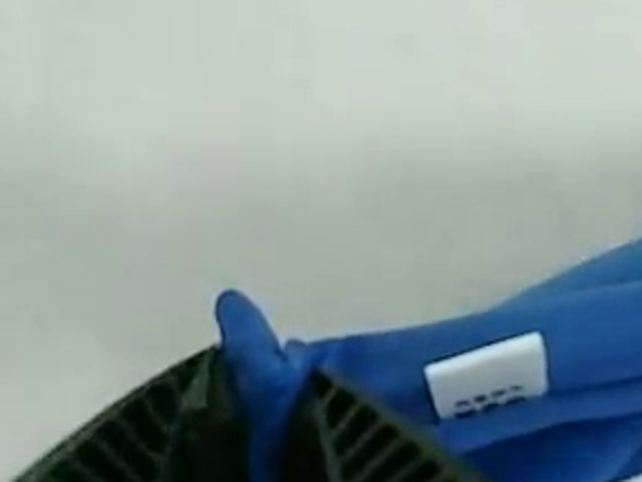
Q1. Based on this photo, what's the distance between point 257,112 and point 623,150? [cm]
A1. approx 6.6 cm

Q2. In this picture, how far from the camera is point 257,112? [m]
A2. The camera is 0.184 m from point 257,112.

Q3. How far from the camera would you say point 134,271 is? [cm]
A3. Somewhere near 18.5 cm.

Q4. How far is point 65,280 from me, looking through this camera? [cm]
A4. Its depth is about 18.6 cm.

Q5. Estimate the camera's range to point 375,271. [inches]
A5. Looks like 7.2 in.

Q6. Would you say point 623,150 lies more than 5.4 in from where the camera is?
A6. Yes

